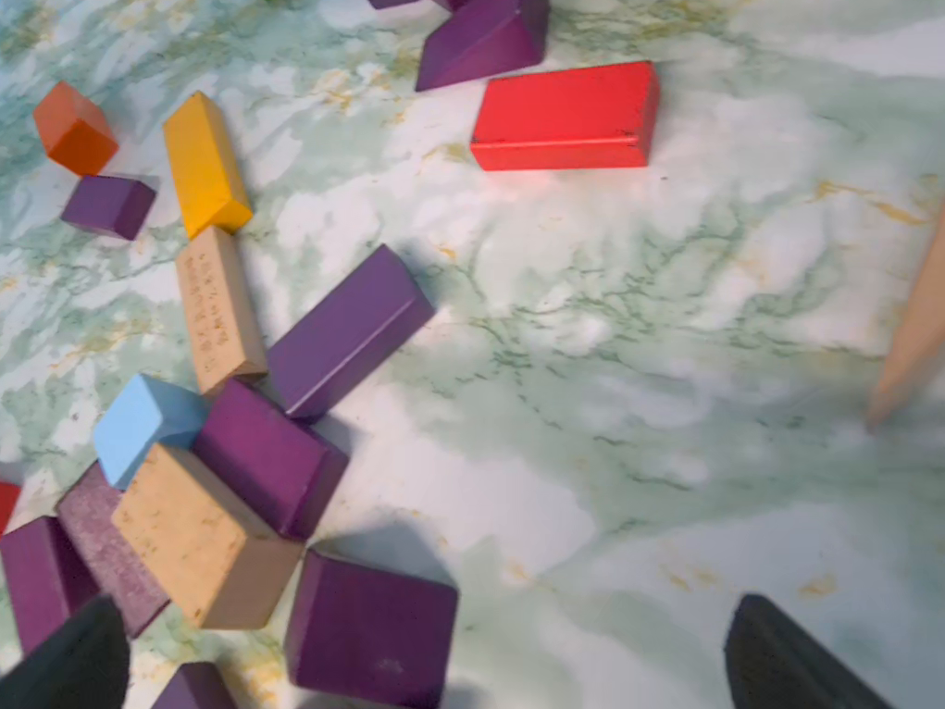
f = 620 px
Q: If the red block at 569,118 stays put and the purple bar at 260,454 is nudged so they separate, which way is the purple bar nudged, left or right, as the camera sees it?
A: left
Q: Which direction, right or left, should a viewer glance to move from the red block at 569,118 over to the purple brick at 366,318 in this picture?
A: left
Q: From the camera's perspective, should a hand pushing the purple bar sideways away from the gripper start on its right or left side?
A: right
